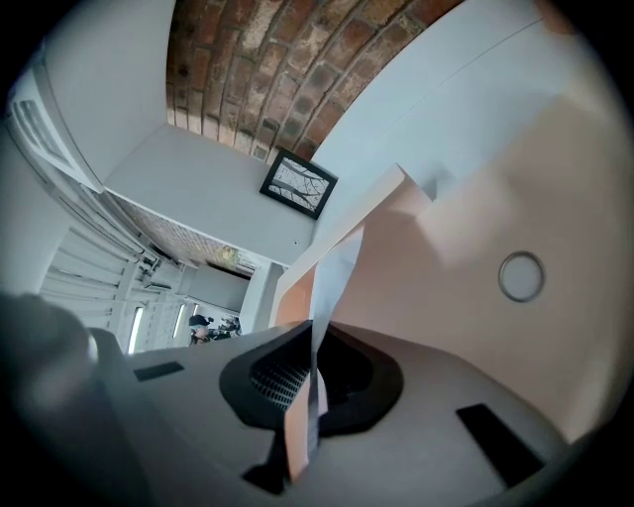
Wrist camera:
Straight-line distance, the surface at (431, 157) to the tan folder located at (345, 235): 13.8 centimeters.
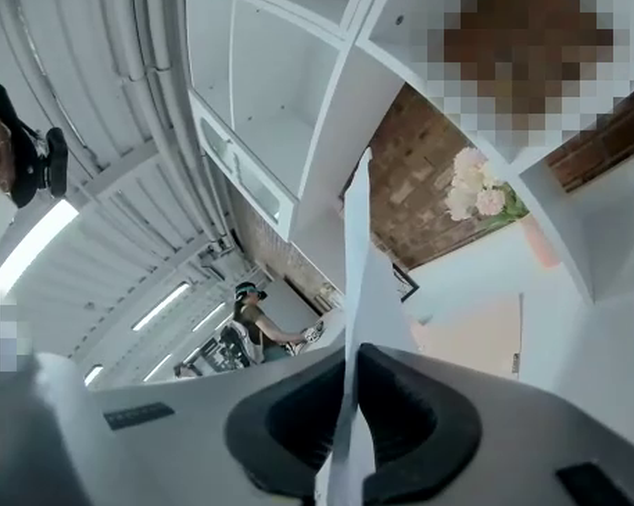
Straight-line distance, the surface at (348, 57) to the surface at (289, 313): 285.8 centimeters.
